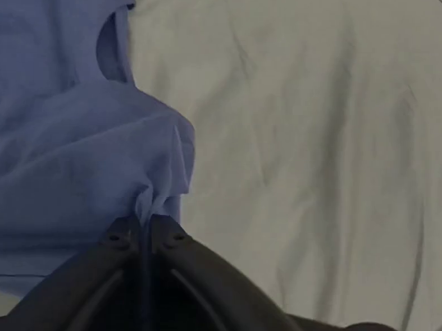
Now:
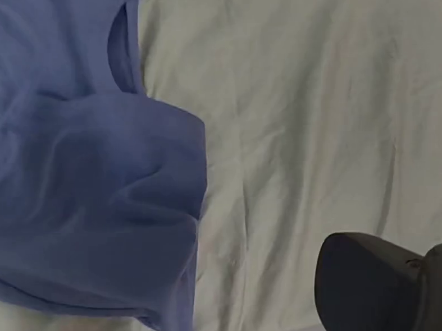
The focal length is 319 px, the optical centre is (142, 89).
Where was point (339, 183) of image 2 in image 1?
[373, 250]
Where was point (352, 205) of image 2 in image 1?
[386, 271]
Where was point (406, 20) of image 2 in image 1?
[418, 65]
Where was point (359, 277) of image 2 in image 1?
on the gripper
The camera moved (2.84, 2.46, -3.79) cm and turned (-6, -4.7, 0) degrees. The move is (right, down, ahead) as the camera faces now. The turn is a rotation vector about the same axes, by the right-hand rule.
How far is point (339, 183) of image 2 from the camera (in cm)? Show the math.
In image 1: (373, 250)
Lens distortion: too large to triangulate
Estimated depth ≈ 20.0 cm
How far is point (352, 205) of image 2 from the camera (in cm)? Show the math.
In image 1: (386, 271)
Lens distortion: too large to triangulate
Estimated depth ≈ 18.9 cm
